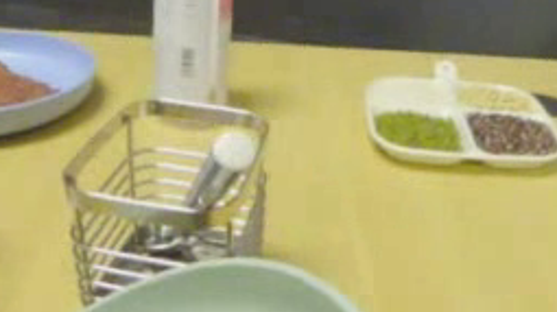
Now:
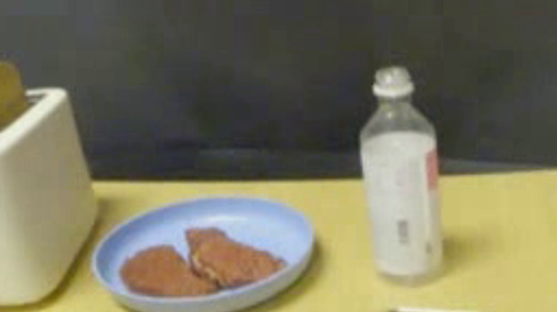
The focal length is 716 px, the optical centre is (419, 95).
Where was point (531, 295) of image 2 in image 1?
[316, 149]
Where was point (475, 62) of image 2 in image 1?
out of view
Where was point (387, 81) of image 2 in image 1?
out of view
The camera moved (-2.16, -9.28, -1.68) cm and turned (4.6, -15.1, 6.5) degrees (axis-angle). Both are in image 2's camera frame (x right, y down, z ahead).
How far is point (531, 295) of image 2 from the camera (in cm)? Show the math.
Same point in image 1: (316, 149)
Lens distortion: too large to triangulate
Estimated depth ≈ 55.0 cm
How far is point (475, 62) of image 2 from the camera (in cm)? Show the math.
Same point in image 1: out of view, so can't triangulate
Estimated depth ≈ 85.1 cm
